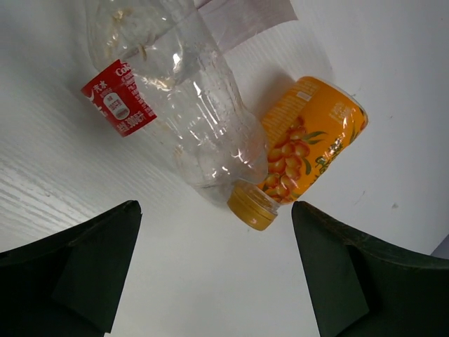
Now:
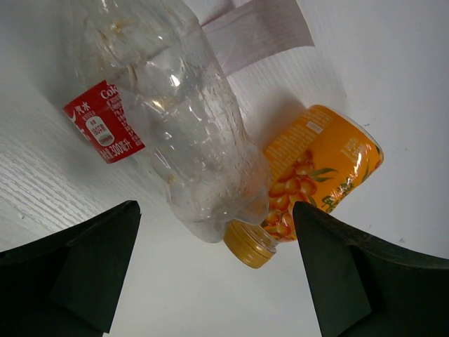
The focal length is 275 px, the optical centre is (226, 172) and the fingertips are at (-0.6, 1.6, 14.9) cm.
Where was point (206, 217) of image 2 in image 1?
[212, 178]
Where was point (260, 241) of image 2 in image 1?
[263, 205]
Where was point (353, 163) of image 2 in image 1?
[341, 124]
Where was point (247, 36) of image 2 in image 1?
[237, 16]
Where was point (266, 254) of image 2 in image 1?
[269, 216]
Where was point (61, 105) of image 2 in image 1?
[78, 88]
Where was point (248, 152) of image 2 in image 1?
[246, 118]
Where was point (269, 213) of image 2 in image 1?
[269, 177]
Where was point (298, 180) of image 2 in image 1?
[292, 144]
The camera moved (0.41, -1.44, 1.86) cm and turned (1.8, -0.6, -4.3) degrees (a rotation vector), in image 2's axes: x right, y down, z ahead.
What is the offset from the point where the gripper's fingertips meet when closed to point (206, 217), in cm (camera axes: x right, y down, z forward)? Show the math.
In image 1: (212, 178)
Lens distortion: small
Without the rotation = (212, 178) rotated by (-1.8, 0.6, 4.3) degrees = (214, 186)
Disparity in y = 186 − 217 = -31 px
Pixels from centre = 186 − 172 = 14 px
Depth = (focal length × move down − pixels from centre × move ahead) ÷ disparity = (275 × (-1.44) − 14 × 1.86) ÷ (-31) = (-396 − 26.04) ÷ (-31) = -422.04 ÷ (-31) = 13.6 cm
Right of the camera = (x − centre x) × depth ÷ focal length = (206 − 226) × 13.6 ÷ 275 = -1.0 cm
Down from the camera = (y − centre y) × depth ÷ focal length = (217 − 172) × 13.6 ÷ 275 = 2.2 cm
Offset = (right, down, depth) − fingertips = (-1.0, 2.2, 13.6) − (-0.6, 1.6, 14.9) = (-0.4, 0.6, -1.3) cm
Between the fingers? yes
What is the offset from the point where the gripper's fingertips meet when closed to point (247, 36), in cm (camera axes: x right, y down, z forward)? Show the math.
In image 1: (237, 16)
Lens distortion: small
Without the rotation = (237, 16) rotated by (-1.8, 0.6, 4.3) degrees = (251, 28)
Disparity in y = 28 − 36 = -8 px, too small to triangulate
Depth by eye ≈ 16.2 cm
Right of the camera = (x − centre x) × depth ÷ focal length = (247 − 226) × 16.2 ÷ 275 = 1.2 cm
Down from the camera = (y − centre y) × depth ÷ focal length = (36 − 172) × 16.2 ÷ 275 = -8.0 cm
Offset = (right, down, depth) − fingertips = (1.2, -8.0, 16.2) − (-0.6, 1.6, 14.9) = (1.8, -9.6, 1.3) cm
Between the fingers? no
